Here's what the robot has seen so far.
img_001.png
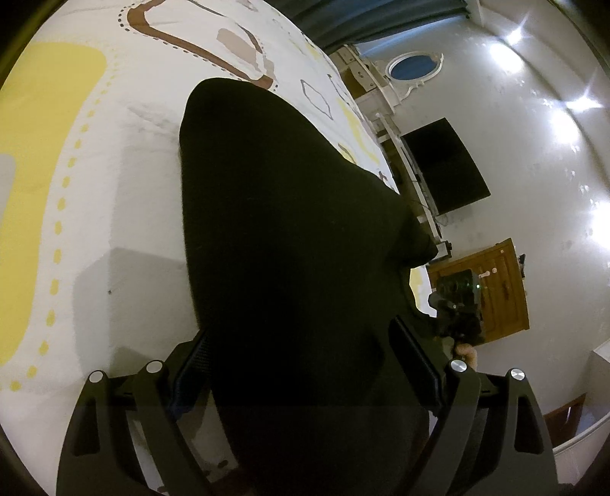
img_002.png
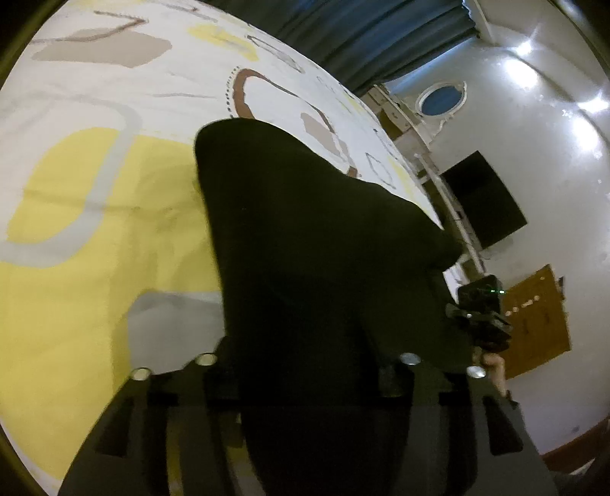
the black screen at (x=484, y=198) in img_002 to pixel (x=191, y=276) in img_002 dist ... 87 inches.
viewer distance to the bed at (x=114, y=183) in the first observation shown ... 3 inches.
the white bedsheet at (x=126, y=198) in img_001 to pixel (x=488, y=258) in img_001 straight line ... 69 inches.
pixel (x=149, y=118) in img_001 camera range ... 4 inches.
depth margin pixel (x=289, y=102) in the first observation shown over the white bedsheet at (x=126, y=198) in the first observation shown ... 8 inches.
